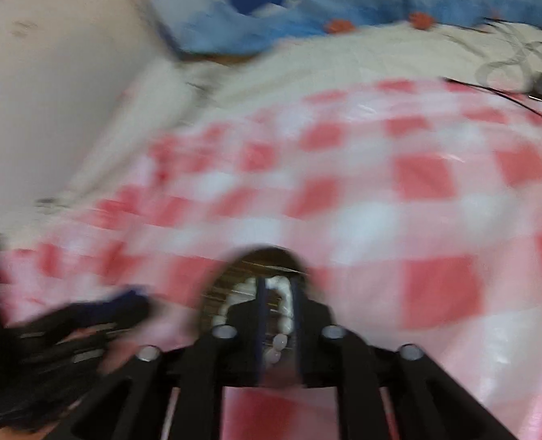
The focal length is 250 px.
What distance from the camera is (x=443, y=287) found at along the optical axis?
13.3cm

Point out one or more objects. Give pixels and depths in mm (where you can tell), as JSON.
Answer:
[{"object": "tin", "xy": [266, 253], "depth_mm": 183}, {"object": "white bracelet", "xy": [280, 342]}, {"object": "wall", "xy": [35, 94]}]

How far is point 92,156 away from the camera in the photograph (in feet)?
1.695

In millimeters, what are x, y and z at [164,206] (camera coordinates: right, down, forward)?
(-165, -21, 361)

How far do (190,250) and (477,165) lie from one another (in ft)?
1.005

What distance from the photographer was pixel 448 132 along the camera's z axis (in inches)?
8.39

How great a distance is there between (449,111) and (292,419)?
0.369 meters

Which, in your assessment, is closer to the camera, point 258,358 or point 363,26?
point 258,358

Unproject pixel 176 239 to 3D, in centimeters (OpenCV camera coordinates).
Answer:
(-11.7, 2.4, 29.3)

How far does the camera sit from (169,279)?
9.23 inches

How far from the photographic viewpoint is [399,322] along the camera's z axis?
0.448 feet

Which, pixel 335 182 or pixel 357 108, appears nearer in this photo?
pixel 335 182

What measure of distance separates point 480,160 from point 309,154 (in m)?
0.206

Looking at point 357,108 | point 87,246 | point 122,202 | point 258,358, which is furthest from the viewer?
point 122,202

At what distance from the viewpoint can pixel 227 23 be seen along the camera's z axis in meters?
0.595

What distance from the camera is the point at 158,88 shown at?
56.5 centimetres

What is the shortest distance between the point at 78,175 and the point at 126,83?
0.391 meters

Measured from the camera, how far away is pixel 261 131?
0.386m
